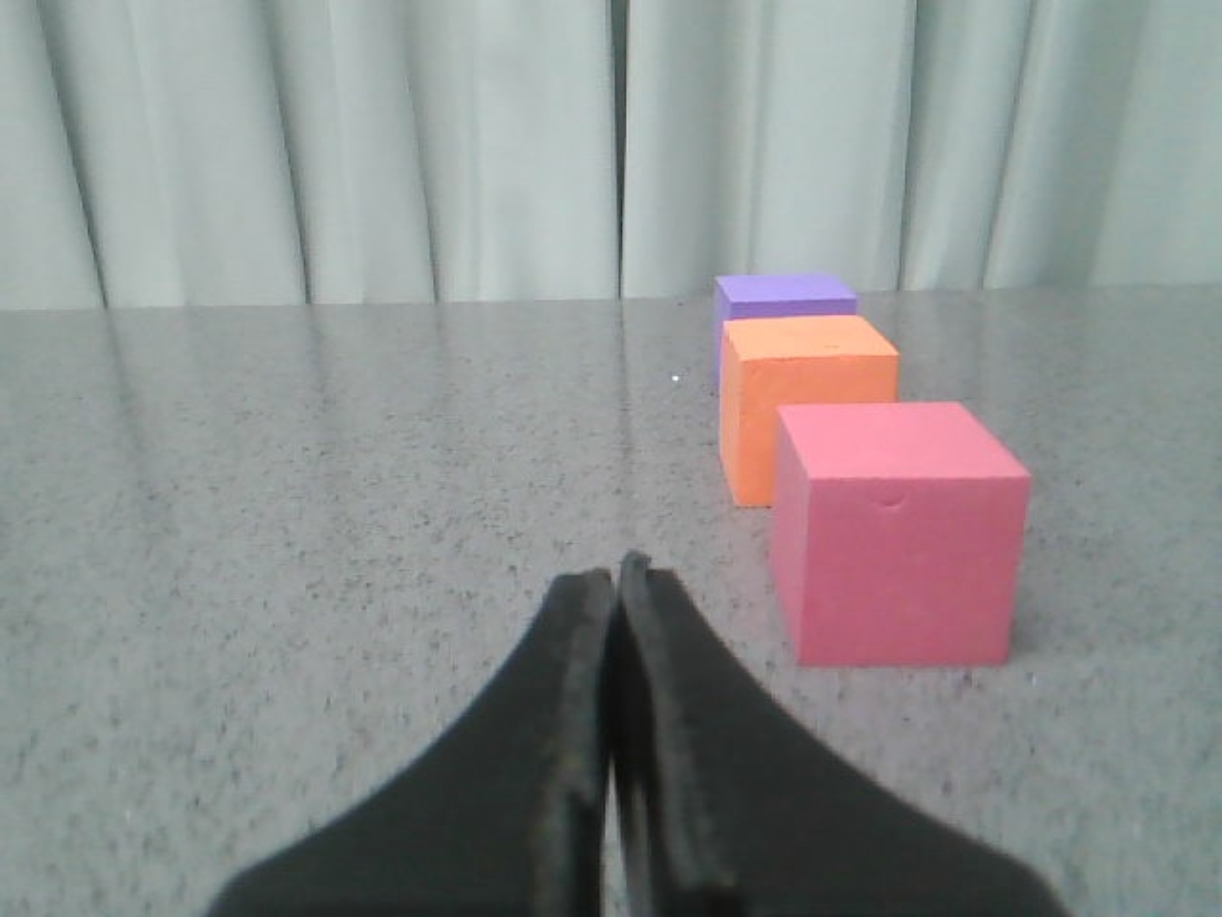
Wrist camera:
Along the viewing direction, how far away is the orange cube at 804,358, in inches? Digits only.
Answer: 13.9
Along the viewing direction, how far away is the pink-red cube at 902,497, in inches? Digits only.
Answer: 10.0
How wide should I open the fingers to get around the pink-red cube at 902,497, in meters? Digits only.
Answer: 0.076
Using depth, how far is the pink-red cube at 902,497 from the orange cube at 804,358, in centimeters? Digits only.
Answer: 10.9
